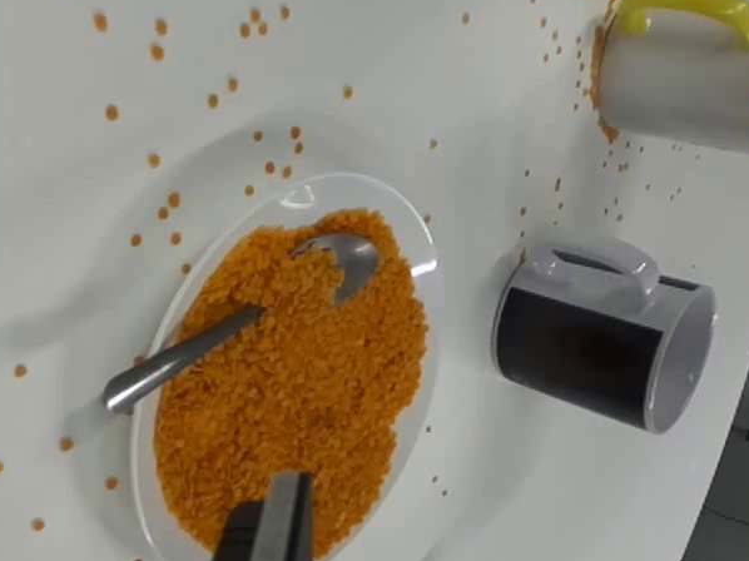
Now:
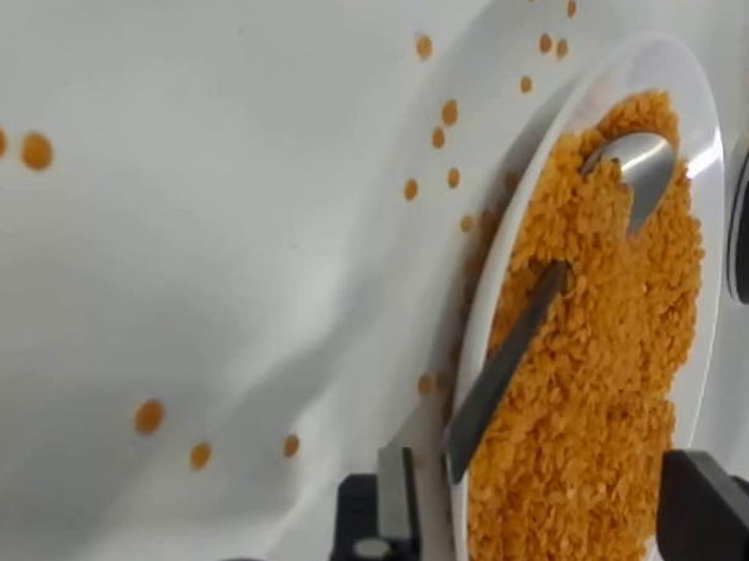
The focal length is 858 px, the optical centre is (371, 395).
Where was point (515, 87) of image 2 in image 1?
[239, 190]
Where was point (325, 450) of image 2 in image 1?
[47, 379]
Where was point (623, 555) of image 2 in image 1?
[320, 528]
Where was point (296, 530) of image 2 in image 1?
[19, 423]
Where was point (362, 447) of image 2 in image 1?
[81, 389]
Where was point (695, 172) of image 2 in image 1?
[422, 269]
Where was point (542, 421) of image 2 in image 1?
[241, 409]
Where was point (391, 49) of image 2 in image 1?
[124, 159]
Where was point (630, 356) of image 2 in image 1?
[337, 384]
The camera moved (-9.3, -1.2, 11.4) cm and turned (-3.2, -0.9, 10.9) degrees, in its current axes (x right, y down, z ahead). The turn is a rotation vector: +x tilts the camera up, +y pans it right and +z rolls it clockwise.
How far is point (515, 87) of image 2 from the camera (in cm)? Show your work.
Match in image 1: (239, 190)
Lens distortion: small
Without the rotation = (239, 190) rotated by (3.2, 0.9, -10.9) degrees = (210, 167)
Shift in x = 210 - 515 = -305 px
Pixels from centre = 210 - 371 = -161 px
Depth = (focal length * move right - pixels from centre * move ahead) / shift = (858 * (-9.3) - (-161) * 11.4) / (-305) = (-7979.4 - (-1835.4)) / (-305) = -6144 / (-305) = 20.1 cm
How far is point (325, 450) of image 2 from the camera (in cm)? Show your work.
Match in image 1: (47, 379)
Lens distortion: small
Without the rotation = (47, 379) rotated by (3.2, 0.9, -10.9) degrees = (60, 392)
Shift in x = 60 - 325 = -265 px
Pixels from centre = 60 - 371 = -311 px
Depth = (focal length * move right - pixels from centre * move ahead) / shift = (858 * (-9.3) - (-311) * 11.4) / (-265) = (-7979.4 - (-3545.4)) / (-265) = -4434 / (-265) = 16.7 cm
